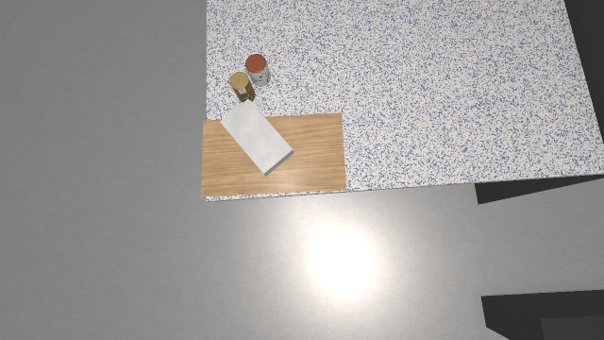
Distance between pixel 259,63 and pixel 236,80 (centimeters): 10.1 cm
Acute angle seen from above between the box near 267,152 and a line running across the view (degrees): 50°
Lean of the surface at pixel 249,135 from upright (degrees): 90°
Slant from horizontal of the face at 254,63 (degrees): 0°
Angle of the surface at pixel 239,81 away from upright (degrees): 89°
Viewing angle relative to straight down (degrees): 13°
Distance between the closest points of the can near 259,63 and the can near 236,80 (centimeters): 1.8 cm
